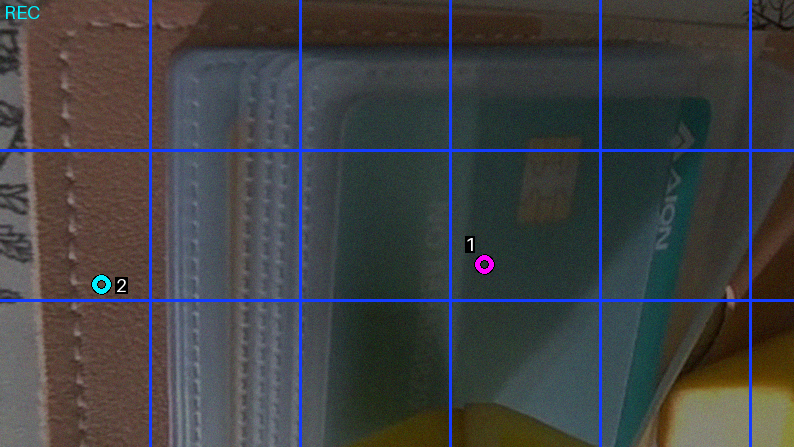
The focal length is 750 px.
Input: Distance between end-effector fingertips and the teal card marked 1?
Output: Something like 2.3 cm.
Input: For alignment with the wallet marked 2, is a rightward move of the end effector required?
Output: Nope.
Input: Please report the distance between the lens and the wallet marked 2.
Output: It's 8.1 cm away.
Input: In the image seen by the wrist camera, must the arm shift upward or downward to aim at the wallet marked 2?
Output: Up in the wrist-cam view.
